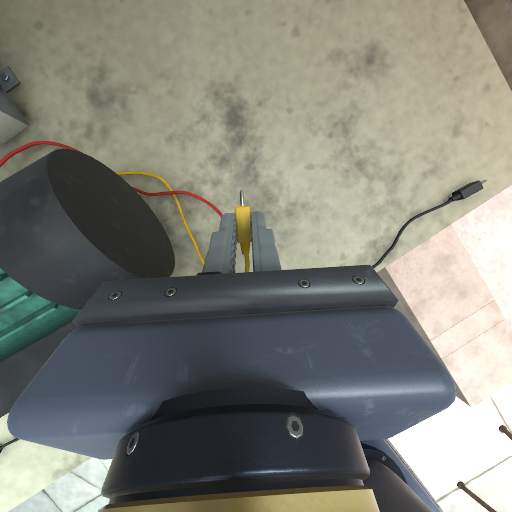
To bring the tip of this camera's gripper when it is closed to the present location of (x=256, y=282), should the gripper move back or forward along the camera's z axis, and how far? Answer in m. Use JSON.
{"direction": "back", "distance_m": 0.087}

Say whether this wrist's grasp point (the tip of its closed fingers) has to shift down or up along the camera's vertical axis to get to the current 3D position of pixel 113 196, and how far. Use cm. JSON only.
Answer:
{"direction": "up", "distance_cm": 2.7}

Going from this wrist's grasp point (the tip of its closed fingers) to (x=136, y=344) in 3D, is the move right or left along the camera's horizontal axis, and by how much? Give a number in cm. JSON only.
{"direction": "left", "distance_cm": 2.4}

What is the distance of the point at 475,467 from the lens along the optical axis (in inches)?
47.40

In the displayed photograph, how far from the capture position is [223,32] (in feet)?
0.809

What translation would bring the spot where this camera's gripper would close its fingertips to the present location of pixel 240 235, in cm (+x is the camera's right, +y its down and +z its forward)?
(-0.2, 1.1, -0.5)

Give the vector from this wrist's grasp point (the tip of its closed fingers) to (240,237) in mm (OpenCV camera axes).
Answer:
(-2, 13, -5)

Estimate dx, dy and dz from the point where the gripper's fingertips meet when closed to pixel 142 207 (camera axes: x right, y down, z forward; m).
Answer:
(-0.121, -0.028, 0.060)

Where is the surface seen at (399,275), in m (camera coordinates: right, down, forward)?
(0.731, 0.099, 0.978)

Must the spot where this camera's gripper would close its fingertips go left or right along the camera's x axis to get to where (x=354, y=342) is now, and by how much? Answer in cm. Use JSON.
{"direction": "right", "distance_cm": 3.8}

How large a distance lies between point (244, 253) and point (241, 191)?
5.1 centimetres

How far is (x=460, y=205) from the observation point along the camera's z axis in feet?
0.876

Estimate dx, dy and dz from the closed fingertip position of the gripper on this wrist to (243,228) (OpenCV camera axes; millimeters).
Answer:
(0, 5, -5)

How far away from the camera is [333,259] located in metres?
0.269

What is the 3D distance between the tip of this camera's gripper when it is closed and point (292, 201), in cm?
12.7

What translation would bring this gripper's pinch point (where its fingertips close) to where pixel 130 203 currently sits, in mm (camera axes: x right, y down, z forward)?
(-120, -27, 39)

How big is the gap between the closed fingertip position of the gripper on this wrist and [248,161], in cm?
13.9

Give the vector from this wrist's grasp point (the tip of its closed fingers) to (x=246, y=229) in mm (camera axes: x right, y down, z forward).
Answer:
(3, 6, -5)
